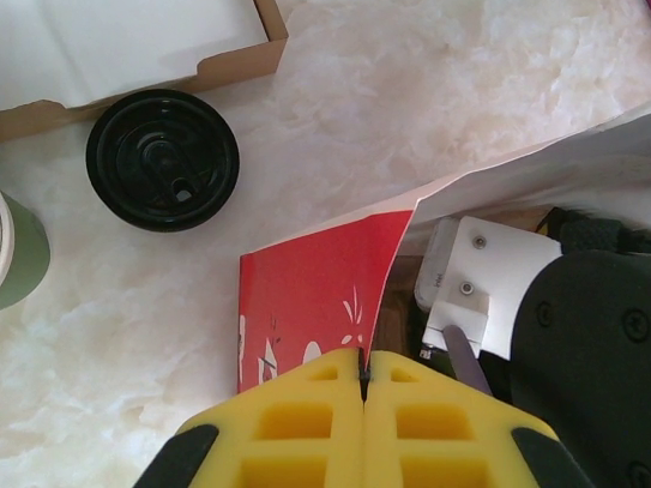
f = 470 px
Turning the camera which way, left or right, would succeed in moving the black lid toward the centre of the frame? Left
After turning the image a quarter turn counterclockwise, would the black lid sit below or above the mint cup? Above
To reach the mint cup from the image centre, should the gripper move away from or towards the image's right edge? Away from
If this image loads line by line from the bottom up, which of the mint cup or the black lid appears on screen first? The mint cup
